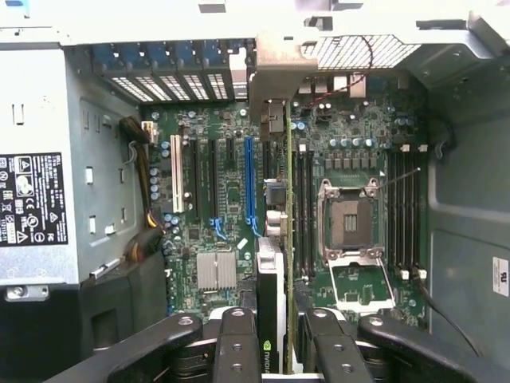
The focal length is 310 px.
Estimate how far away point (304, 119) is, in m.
0.360
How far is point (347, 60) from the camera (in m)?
0.296
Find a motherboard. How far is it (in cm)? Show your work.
Position in the image: (220, 185)
Edge pixels: (152, 201), (425, 201)
Size in the image = 425 - 152 = 273 px
Physical size: about 31.8 cm
Depth = focal length * physical size / size in the image = 310 * 31.8 / 273 = 36.1 cm
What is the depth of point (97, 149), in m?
0.258
